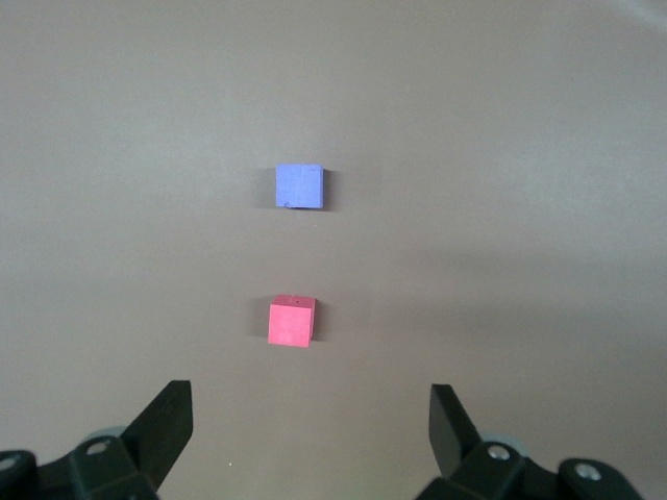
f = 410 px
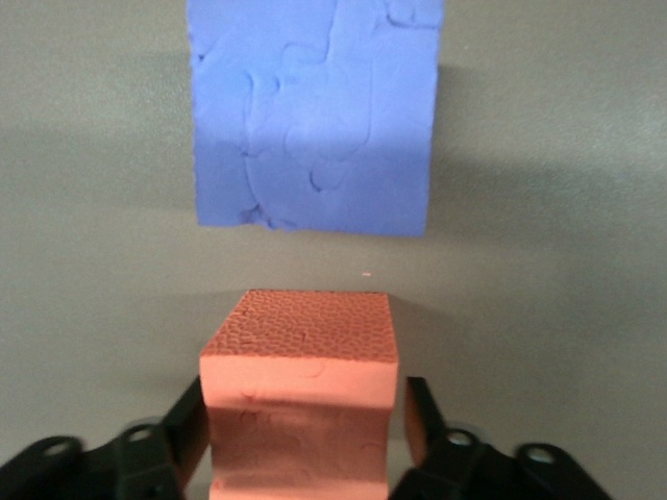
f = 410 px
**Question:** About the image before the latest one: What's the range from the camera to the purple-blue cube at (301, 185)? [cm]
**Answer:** 55.8

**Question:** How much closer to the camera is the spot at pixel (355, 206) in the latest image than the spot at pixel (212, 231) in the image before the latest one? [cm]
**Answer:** 52.3

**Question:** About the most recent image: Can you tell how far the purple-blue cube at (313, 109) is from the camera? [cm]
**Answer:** 10.1

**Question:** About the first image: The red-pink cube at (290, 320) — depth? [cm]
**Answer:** 58.5

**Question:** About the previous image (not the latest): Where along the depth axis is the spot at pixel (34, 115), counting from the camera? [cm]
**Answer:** 61.4

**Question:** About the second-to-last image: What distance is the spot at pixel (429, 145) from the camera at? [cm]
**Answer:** 59.9

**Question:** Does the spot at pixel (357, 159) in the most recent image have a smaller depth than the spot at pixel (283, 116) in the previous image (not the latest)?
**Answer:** Yes.

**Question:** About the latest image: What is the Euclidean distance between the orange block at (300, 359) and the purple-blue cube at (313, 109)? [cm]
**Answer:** 7.1

